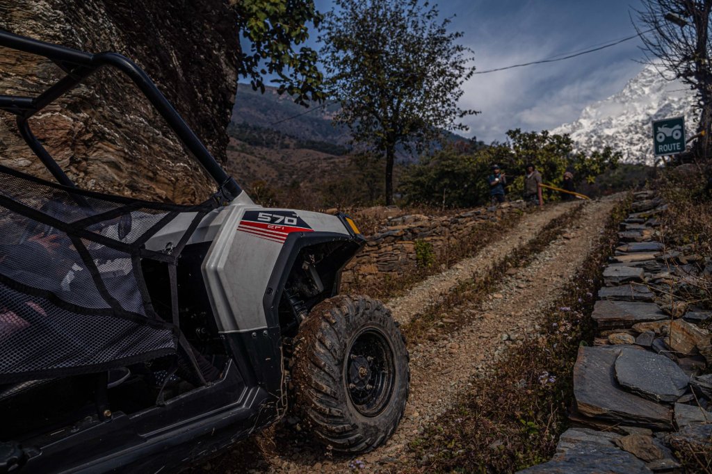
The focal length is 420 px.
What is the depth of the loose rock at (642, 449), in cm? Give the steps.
Edge pixels: (622, 436), (662, 458)
True size ≈ 22.8 cm
Size in the image = sqrt((662 - 622)^2 + (458 - 436)^2) = 46 px
Distance = focal length * true size / size in the image = 420 * 22.8 / 46 = 208.2 cm
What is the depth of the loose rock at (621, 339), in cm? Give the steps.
Edge pixels: (607, 338), (635, 338)
True size ≈ 21.9 cm
Size in the image = 635 - 607 = 28 px
Distance = focal length * true size / size in the image = 420 * 21.9 / 28 = 328.5 cm
